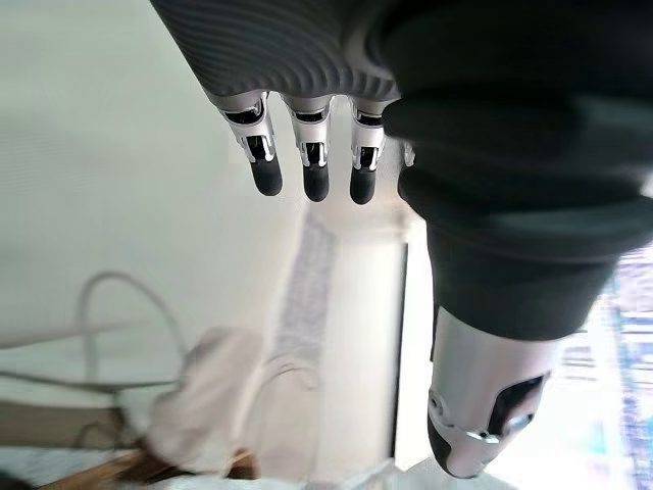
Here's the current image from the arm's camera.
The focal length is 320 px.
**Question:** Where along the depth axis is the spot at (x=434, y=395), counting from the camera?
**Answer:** ~8.2cm

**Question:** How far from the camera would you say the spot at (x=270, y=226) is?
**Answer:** ~40.3cm

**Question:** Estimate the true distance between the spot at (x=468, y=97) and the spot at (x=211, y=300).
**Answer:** ~33.0cm

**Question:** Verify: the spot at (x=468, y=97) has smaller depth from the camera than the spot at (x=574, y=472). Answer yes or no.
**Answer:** yes

